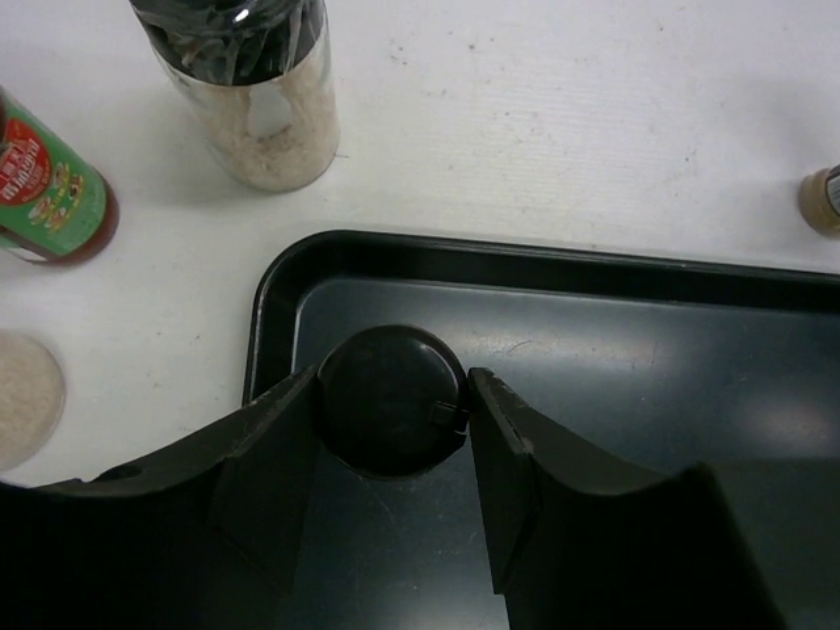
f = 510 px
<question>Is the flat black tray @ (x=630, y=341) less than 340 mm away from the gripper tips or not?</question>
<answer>yes</answer>
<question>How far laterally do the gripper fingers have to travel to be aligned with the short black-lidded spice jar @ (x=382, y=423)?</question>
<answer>left by 3 mm</answer>
